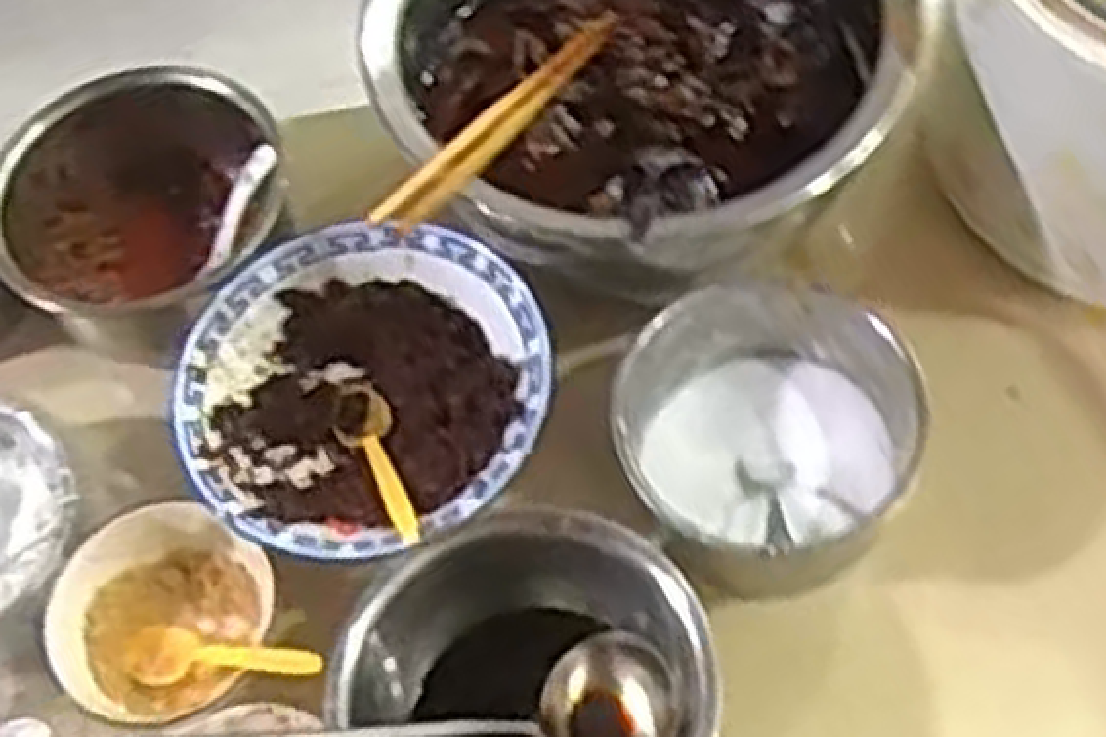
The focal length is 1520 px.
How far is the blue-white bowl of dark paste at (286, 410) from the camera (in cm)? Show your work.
Opposite edges: (169, 390), (555, 390)
Actual span ≈ 20.3 cm
Span in pixels = 555 - 169 = 386 px
Distance = focal length × actual span / span in pixels = 1520 × 20.3 / 386 = 79.9 cm
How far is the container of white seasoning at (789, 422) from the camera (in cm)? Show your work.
Opposite edges: (609, 432), (928, 432)
Actual span ≈ 16.4 cm
Span in pixels = 928 - 609 = 319 px
Distance = focal length × actual span / span in pixels = 1520 × 16.4 / 319 = 78.1 cm
